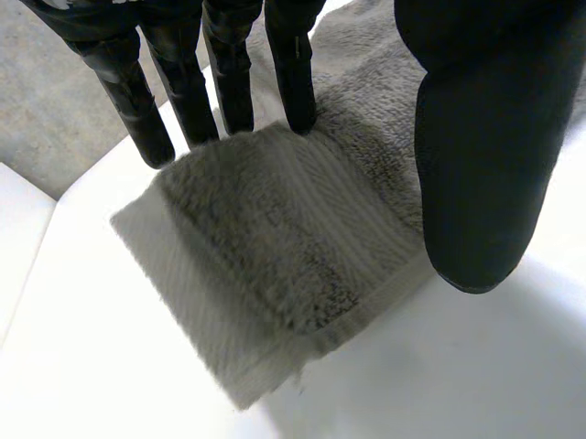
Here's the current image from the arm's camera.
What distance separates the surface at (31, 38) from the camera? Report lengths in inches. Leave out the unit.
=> 21.5
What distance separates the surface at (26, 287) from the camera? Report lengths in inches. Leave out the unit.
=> 18.0
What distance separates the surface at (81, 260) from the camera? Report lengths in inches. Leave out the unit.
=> 17.1
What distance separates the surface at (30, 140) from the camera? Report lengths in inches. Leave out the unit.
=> 23.6
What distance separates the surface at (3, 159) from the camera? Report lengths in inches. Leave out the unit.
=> 23.5
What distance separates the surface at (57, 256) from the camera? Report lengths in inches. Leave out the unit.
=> 18.5
